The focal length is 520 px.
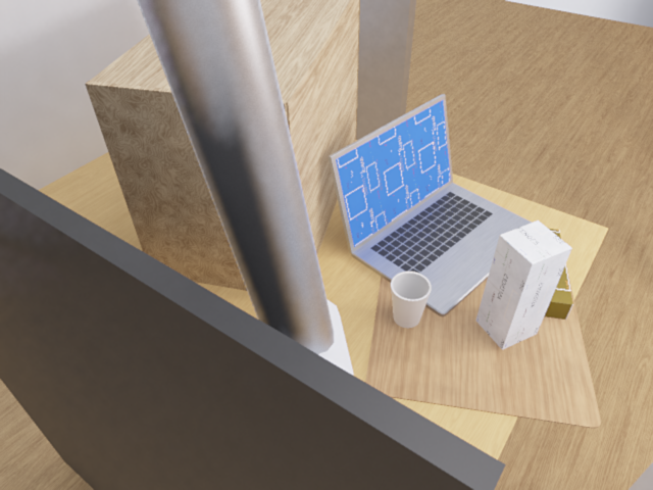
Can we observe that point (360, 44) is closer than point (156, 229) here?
No

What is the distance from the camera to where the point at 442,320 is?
2.989ft

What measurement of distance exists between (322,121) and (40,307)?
0.539 m

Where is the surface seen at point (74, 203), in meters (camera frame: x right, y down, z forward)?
(-0.568, -0.093, 1.177)

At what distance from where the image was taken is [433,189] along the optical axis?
114.6 cm

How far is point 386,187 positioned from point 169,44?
718mm

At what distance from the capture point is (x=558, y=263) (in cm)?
76.3

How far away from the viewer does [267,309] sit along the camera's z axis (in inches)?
21.81

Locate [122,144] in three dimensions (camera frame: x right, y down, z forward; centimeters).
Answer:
(-31.4, -15.5, 80.4)

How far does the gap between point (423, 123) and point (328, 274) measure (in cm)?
36.9

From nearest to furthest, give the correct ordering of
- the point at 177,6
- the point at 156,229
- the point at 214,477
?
the point at 177,6, the point at 214,477, the point at 156,229

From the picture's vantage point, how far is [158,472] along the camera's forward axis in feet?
2.406

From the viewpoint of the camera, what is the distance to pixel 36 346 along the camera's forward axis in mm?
744

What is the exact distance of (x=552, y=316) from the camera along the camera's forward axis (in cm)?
90.8

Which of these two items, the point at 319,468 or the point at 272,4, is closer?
the point at 319,468

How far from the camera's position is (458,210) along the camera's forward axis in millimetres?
1113

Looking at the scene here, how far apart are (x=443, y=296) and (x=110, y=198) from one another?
30.39 inches
